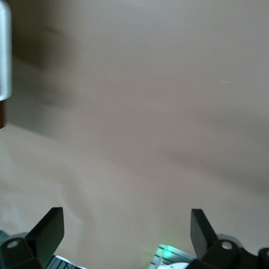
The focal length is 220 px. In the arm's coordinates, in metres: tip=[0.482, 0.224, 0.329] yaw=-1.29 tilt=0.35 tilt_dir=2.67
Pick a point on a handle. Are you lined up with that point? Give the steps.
Handle: at (2, 49)
Spot straight below the gripper: (174, 108)
Gap right in the picture ≈ -0.283 m
Gap up in the picture ≈ 0.120 m
Picture right, in the arm's axes = (cos(yaw), sin(yaw)) = (cos(-1.29), sin(-1.29)) = (0.277, -0.961)
Picture up, in the arm's axes = (-sin(yaw), cos(yaw)) = (0.961, 0.277)
Move = gap right × picture right + gap up × picture up = -0.283 × (0.277, -0.961) + 0.120 × (0.961, 0.277) = (0.037, 0.305) m
New position = tip + move = (0.482, 0.224) + (0.037, 0.305) = (0.519, 0.529) m
Distance to move = √(0.037² + 0.305²) = 0.307 m
Lined up (within 0.02 m)? 0.307 ≥ 0.02, so no
